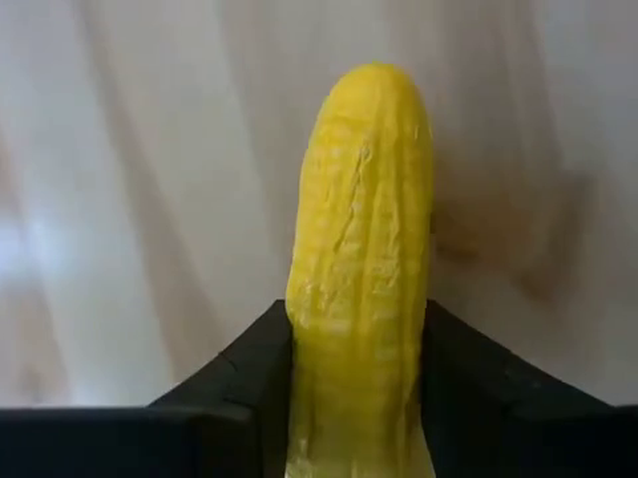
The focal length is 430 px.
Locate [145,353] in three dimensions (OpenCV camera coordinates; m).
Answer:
(-0.057, 0.038, 0.141)

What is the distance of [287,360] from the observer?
8.4cm

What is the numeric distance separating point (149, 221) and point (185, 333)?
0.037 meters

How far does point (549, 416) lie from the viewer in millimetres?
54

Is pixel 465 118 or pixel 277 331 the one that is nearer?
pixel 277 331

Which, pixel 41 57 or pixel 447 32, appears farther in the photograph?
pixel 41 57

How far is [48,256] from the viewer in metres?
0.146

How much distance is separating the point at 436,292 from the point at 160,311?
0.086m

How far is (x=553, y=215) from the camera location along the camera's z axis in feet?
0.346

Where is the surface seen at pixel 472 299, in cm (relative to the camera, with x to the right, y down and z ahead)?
(4.0, 1.6, 11.3)

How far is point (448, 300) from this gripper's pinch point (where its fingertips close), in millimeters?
27

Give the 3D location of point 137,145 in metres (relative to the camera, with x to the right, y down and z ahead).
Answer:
(-0.056, -0.029, 0.132)

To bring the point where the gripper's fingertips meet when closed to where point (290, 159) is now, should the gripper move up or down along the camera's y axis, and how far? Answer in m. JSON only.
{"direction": "up", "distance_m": 0.042}

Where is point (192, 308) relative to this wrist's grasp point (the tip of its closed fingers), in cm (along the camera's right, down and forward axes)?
(-4.8, 0.2, 2.5)

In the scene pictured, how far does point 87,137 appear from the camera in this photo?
13.6 centimetres

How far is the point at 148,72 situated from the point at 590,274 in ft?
0.437

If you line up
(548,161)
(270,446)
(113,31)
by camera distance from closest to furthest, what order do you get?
(270,446), (548,161), (113,31)

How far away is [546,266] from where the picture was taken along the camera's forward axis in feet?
0.352

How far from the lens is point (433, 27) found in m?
0.107

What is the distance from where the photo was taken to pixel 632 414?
0.039 meters

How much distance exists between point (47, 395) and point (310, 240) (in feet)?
0.429

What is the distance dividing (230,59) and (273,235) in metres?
0.051

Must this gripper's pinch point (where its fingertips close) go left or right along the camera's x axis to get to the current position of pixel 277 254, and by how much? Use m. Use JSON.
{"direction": "left", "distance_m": 0.021}

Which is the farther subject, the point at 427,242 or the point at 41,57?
the point at 41,57

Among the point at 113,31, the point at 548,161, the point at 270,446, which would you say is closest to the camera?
the point at 270,446

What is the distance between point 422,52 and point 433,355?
0.074 meters

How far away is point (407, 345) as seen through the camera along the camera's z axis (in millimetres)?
84
